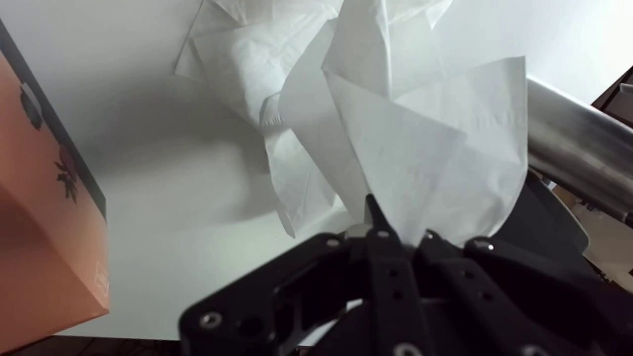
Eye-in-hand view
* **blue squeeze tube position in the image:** No blue squeeze tube visible.
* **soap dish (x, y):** Not visible.
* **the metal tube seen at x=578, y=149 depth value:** 15.6 in.
